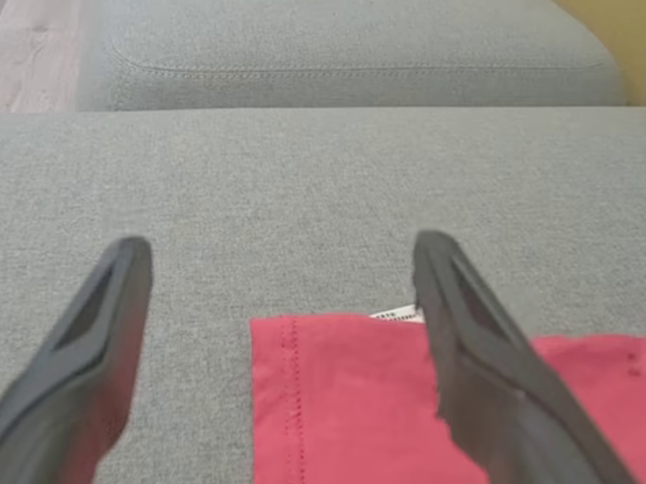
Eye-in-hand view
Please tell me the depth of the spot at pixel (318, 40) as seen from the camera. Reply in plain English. Roughly 62.3 cm from the viewpoint.
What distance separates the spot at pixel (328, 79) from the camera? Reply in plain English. The spot at pixel (328, 79) sits about 61.1 cm away.
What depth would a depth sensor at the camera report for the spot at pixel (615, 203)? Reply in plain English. About 37.5 cm from the camera.
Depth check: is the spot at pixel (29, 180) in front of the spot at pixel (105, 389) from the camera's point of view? no
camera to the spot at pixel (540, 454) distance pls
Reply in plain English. 7.3 cm, roughly.
